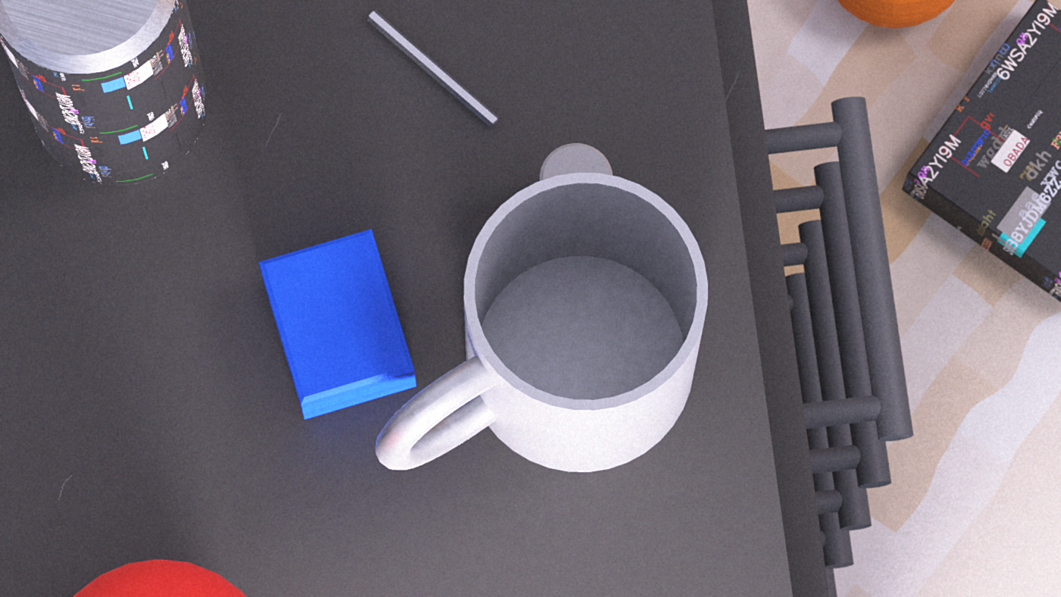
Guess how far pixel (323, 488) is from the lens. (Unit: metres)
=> about 1.35 meters
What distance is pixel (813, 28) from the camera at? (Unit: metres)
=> about 1.82 meters
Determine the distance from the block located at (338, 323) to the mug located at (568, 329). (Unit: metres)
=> about 0.07 meters
